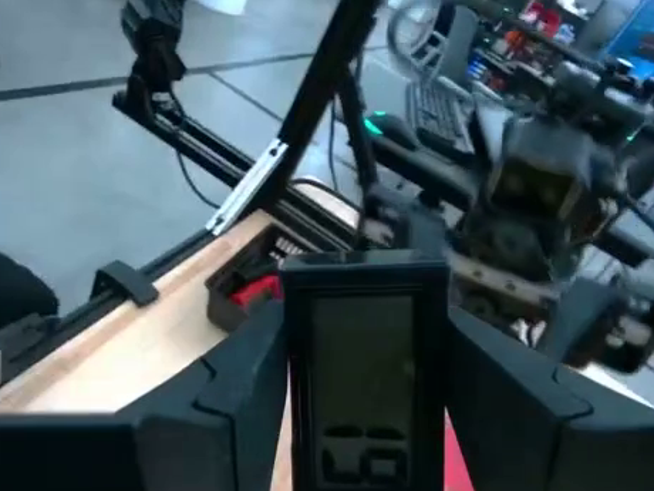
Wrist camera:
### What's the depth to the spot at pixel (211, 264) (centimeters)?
Close to 53.7 centimeters.

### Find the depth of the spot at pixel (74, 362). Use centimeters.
Estimated at 37.5 centimeters.

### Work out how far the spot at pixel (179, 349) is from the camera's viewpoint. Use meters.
0.431 meters or so.

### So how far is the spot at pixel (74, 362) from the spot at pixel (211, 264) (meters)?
Around 0.193 meters.

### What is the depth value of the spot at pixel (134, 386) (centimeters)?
Its depth is about 38.4 centimeters.

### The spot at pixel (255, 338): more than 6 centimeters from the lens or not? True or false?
true

